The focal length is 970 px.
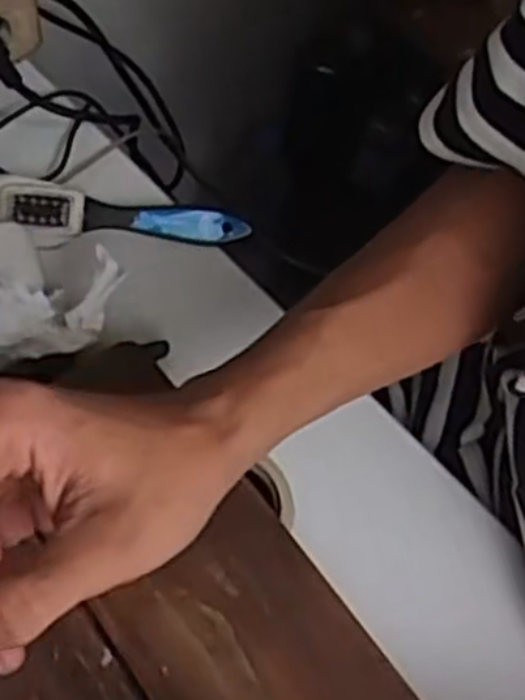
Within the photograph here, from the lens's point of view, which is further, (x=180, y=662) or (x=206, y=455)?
(x=180, y=662)

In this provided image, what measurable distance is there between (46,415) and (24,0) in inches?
14.47

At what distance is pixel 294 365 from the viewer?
376mm

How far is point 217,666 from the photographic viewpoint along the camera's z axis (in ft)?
1.357

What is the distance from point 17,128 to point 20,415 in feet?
1.069

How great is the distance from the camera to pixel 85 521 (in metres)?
0.311

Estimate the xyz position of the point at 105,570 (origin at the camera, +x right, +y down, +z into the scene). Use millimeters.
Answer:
(-50, 69, 312)

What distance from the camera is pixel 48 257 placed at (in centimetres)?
55.3

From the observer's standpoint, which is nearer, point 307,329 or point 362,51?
point 307,329

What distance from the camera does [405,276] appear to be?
1.348 feet

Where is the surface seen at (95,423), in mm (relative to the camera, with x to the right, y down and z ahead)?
(-55, 24, 323)

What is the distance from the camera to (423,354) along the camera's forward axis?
1.417ft

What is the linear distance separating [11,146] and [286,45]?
2.076 feet

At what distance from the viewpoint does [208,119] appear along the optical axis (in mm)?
1154

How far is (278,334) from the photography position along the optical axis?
1.313 ft

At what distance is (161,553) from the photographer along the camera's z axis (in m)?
0.329

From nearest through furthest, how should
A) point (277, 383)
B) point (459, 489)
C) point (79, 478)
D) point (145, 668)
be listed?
point (79, 478) < point (277, 383) < point (145, 668) < point (459, 489)

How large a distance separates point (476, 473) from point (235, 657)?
178 millimetres

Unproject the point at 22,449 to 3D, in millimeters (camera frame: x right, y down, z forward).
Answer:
(-76, 31, 311)

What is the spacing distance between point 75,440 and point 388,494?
25.3 cm

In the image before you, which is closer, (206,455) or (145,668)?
(206,455)

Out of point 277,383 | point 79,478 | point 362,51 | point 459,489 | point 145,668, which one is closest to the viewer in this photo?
point 79,478

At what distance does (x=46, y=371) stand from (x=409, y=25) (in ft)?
2.085
